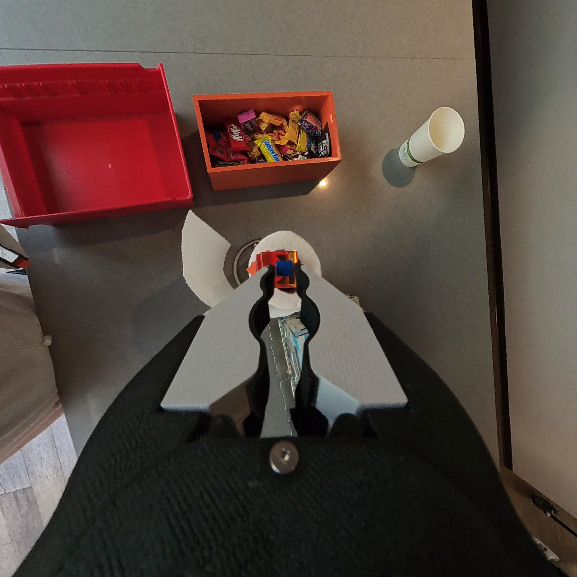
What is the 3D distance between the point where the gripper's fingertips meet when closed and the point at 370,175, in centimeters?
54.8

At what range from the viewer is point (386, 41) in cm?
57.1

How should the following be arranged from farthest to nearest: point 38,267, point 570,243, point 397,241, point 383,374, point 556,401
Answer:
point 556,401, point 570,243, point 397,241, point 38,267, point 383,374

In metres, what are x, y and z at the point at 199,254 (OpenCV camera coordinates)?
(-0.112, -0.043, 0.308)

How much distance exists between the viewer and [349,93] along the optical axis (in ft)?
1.85

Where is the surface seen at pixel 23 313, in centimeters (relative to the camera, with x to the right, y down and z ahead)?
(-49.3, 4.7, 45.0)

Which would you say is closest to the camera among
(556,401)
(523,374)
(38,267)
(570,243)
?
(38,267)

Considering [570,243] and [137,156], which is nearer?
[137,156]

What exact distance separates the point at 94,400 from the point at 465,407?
948mm

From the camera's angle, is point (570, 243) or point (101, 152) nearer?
point (101, 152)

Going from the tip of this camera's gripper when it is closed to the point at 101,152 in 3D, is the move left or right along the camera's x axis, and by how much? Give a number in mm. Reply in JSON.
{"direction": "left", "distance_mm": 359}

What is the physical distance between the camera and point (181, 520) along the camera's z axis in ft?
0.14

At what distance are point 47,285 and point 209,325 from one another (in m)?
0.57

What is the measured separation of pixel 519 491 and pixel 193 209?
11.644ft

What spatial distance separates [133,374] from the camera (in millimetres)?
510

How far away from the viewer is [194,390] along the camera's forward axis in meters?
0.07

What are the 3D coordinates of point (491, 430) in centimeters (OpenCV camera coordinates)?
(61.7, 43.2, 73.6)

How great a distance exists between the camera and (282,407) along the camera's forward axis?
23.10 inches

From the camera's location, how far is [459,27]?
608 mm

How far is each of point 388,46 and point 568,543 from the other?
4.16m

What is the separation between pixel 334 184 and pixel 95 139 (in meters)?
0.49

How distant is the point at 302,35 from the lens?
1.738 feet

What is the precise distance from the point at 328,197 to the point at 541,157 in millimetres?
2001

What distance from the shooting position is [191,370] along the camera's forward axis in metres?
0.07

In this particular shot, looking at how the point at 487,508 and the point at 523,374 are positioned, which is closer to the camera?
the point at 487,508

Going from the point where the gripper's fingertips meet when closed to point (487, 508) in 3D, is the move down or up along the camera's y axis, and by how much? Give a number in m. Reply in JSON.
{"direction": "down", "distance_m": 0.055}

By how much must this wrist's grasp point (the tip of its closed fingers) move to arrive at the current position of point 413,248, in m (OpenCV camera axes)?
(0.327, -0.091, 0.478)
